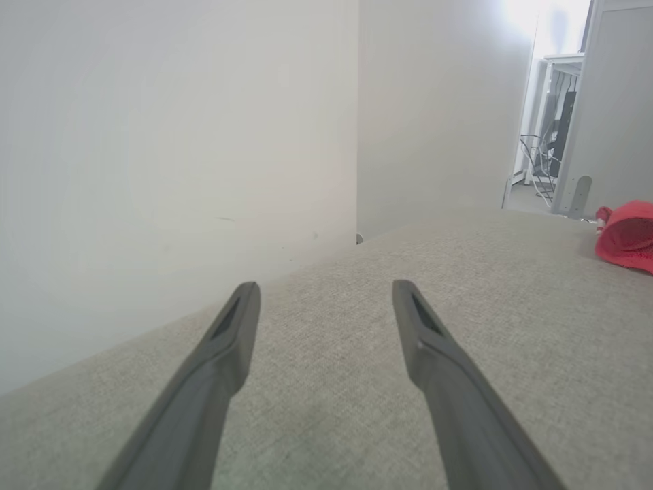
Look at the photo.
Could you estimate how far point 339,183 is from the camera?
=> 51.2 cm
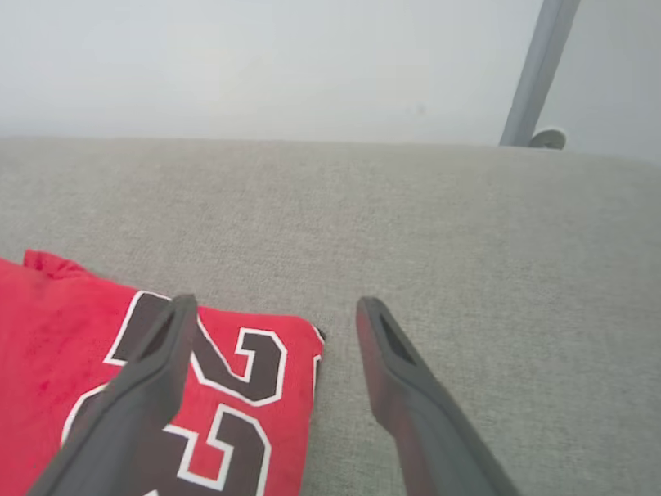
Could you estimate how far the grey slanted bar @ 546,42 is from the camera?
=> 46.7 cm
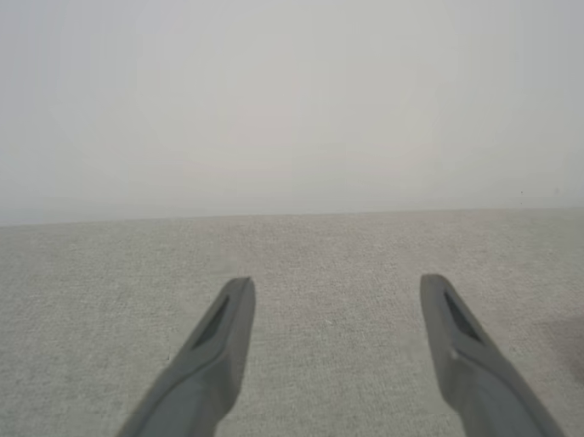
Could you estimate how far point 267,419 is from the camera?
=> 20.1 cm
